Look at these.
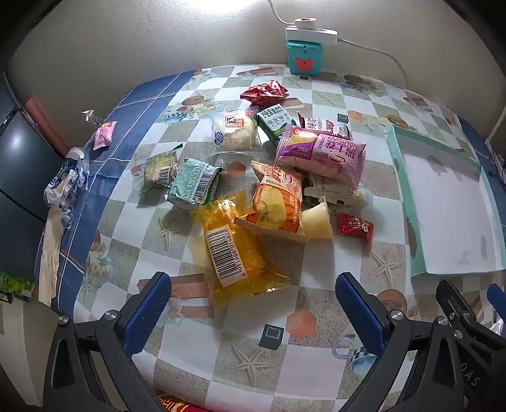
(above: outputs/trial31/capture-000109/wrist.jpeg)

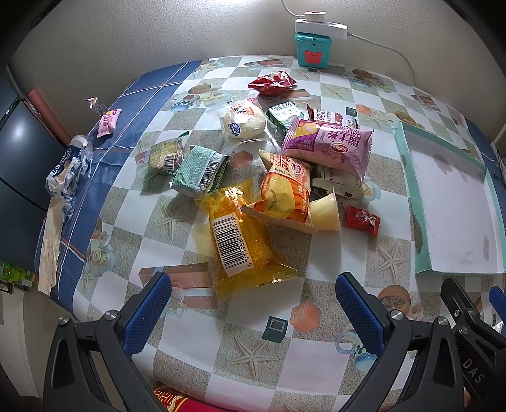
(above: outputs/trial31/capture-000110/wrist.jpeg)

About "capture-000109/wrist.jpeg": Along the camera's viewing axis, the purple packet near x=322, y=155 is 18.2 centimetres out.
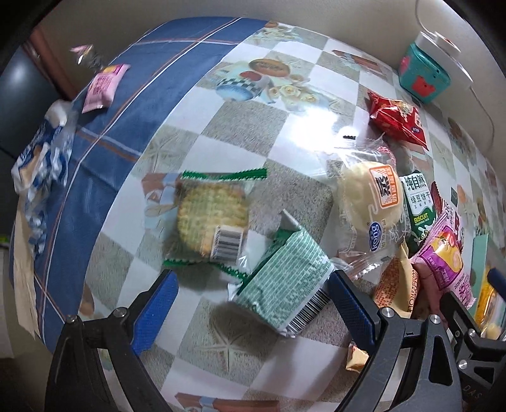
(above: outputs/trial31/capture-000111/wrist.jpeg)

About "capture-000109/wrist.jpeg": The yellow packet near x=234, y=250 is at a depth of 16.7 centimetres.
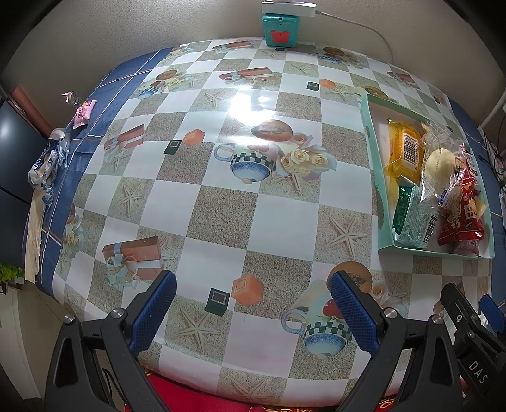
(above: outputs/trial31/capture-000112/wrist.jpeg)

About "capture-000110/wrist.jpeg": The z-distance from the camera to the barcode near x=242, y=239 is 16.4 centimetres.
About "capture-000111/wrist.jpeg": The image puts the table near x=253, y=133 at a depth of 16.4 centimetres.
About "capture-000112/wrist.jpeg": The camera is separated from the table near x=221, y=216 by 20.0 centimetres.
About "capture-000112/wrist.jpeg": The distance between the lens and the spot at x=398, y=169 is 17.0 centimetres.
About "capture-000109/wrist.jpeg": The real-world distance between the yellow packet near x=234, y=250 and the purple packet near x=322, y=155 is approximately 12.7 centimetres.
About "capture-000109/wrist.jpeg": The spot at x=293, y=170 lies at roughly 21.7 centimetres from the camera.
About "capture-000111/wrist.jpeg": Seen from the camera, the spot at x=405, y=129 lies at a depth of 13.3 centimetres.
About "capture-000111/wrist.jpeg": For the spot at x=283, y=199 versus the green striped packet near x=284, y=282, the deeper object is the spot at x=283, y=199.
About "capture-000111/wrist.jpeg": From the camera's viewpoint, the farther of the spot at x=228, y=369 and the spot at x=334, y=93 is the spot at x=334, y=93.
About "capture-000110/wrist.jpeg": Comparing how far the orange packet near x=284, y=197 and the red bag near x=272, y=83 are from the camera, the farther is the red bag.
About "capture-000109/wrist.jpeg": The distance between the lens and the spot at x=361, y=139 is 25.4 centimetres.
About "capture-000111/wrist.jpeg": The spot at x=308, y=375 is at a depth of 11.7 centimetres.
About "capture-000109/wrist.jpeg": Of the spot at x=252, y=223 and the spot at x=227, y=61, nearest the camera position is the spot at x=252, y=223.
